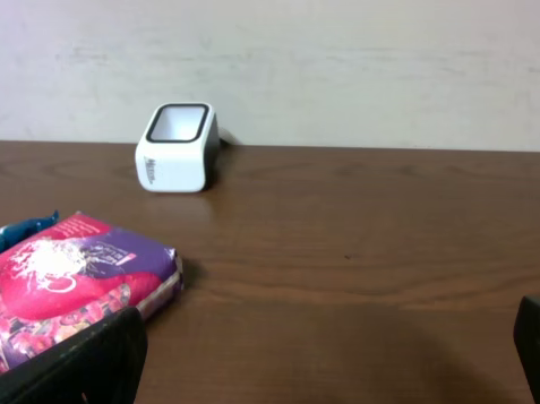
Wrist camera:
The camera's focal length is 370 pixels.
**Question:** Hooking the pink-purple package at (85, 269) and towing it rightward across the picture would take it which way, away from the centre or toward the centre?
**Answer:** toward the centre

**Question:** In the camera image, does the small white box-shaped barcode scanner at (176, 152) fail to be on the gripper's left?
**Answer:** no

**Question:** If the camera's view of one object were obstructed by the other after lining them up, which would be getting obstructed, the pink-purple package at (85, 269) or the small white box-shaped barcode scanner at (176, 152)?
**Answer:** the small white box-shaped barcode scanner

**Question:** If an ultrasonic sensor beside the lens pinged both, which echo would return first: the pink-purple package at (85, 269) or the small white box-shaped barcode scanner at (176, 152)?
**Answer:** the pink-purple package

